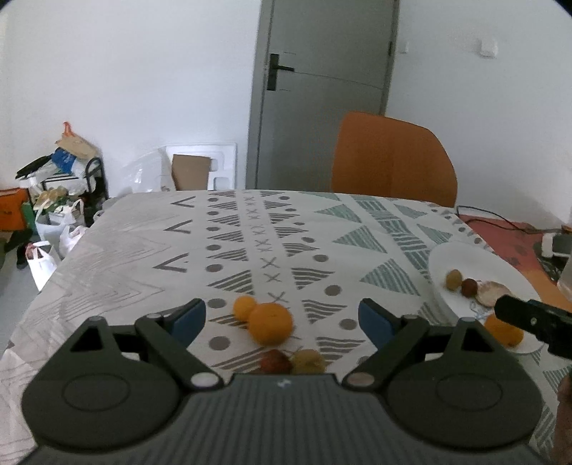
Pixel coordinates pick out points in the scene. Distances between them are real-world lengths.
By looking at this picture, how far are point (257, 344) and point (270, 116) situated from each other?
5.000ft

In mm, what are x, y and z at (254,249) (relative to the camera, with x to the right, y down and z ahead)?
(-37, 13, 326)

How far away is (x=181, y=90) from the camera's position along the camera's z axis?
1.316 metres

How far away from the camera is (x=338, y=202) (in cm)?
48.1

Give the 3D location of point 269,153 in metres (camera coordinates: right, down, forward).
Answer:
(-0.089, -0.538, 1.617)

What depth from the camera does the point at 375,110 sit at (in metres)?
1.549

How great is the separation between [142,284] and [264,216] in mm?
212

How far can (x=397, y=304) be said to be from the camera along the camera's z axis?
0.900 ft

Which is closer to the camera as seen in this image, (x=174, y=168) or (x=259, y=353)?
(x=259, y=353)

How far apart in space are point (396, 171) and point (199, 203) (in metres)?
0.640

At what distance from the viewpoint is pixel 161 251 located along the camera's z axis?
310 millimetres

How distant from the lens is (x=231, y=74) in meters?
1.317

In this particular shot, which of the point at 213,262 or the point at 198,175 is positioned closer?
the point at 213,262

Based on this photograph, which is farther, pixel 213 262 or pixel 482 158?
pixel 482 158

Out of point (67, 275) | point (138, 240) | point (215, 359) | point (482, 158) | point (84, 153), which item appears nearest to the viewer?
point (215, 359)

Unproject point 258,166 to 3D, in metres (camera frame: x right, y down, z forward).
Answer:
(-0.160, -0.465, 1.650)

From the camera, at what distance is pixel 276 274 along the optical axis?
0.295 metres

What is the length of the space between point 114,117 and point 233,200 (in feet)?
4.838

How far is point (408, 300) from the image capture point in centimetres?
27.9

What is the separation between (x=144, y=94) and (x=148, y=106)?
8.3cm

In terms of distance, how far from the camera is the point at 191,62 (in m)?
1.234

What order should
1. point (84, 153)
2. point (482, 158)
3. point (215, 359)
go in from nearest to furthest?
point (215, 359) < point (482, 158) < point (84, 153)

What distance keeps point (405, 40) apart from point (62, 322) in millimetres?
1923
